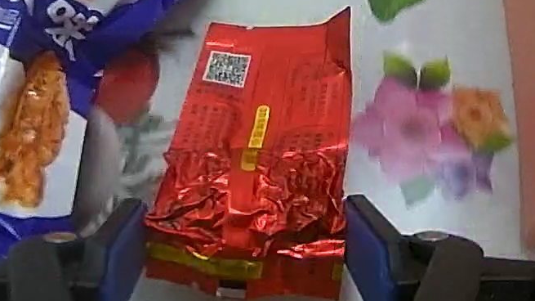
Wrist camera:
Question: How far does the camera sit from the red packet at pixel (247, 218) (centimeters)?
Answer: It's roughly 13.6 centimeters from the lens.

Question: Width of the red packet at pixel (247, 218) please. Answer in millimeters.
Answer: 45 millimeters or so.

